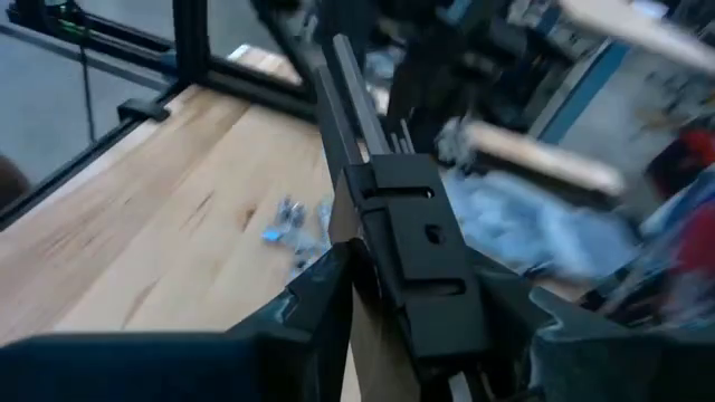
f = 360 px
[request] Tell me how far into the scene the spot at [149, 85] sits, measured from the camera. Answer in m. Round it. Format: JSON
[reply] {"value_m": 0.53}
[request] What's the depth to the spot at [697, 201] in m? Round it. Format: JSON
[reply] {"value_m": 0.26}
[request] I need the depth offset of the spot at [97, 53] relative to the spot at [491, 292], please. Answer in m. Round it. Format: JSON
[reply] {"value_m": 0.47}
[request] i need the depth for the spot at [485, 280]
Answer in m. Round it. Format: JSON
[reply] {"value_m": 0.08}
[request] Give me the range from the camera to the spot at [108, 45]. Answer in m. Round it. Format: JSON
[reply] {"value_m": 0.53}
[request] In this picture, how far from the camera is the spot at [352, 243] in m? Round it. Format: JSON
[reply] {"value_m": 0.10}
